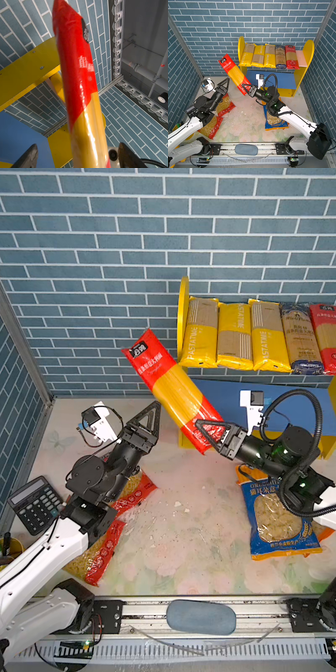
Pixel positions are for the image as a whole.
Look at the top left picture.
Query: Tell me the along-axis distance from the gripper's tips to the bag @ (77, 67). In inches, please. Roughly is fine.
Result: 2 in.
